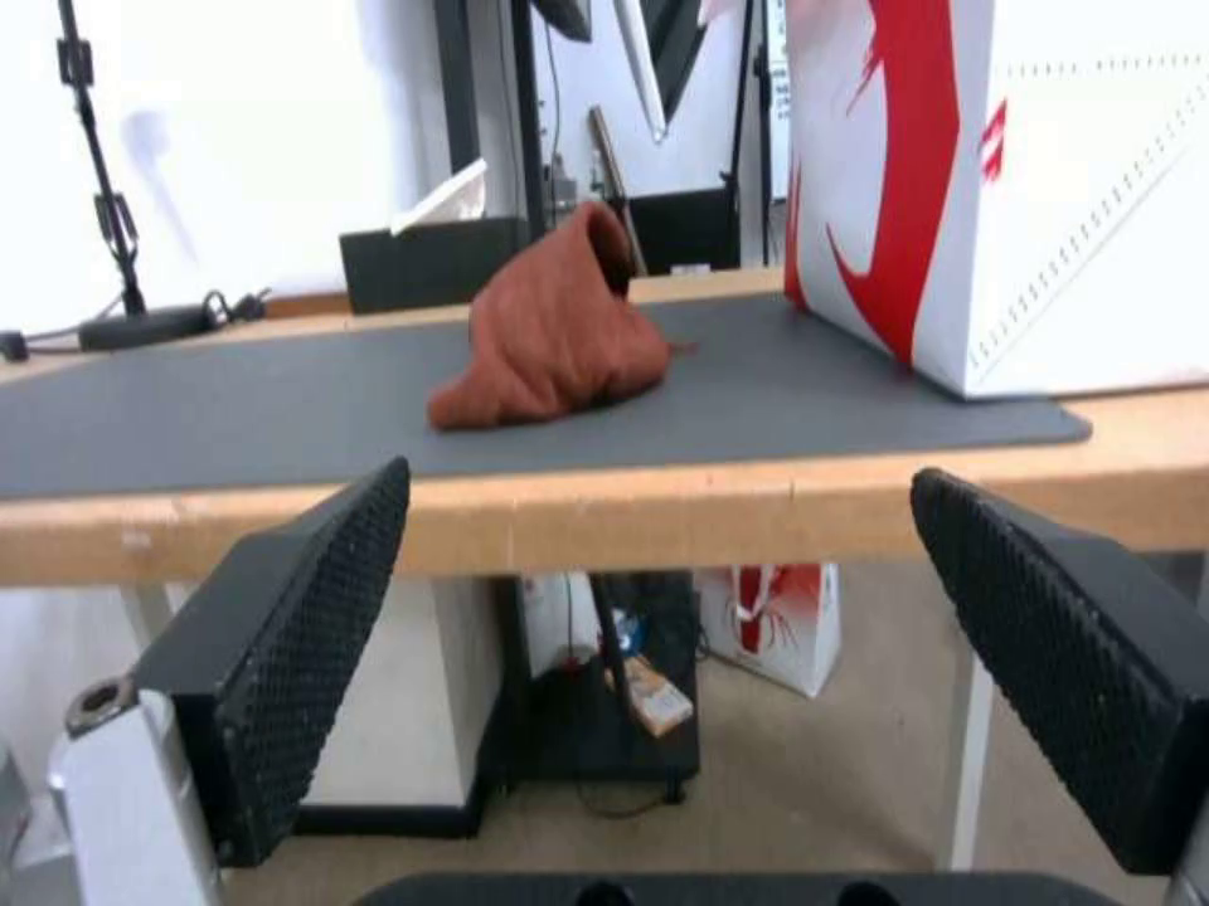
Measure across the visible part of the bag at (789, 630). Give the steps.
Physical size ~ 30.8 cm
Opposite edges: (704, 632), (839, 629)
Apparent size = sqrt((839 - 704)**2 + (632 - 629)**2) = 135 px
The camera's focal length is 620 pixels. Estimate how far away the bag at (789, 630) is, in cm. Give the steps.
Depth = focal length * physical size / apparent size = 620 * 30.8 / 135 = 141.5 cm
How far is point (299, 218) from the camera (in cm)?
90.2
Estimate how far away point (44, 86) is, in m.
0.892
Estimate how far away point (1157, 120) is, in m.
0.238
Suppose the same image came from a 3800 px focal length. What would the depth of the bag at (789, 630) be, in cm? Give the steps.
Depth = focal length * physical size / apparent size = 3800 * 30.8 / 135 = 867.0 cm
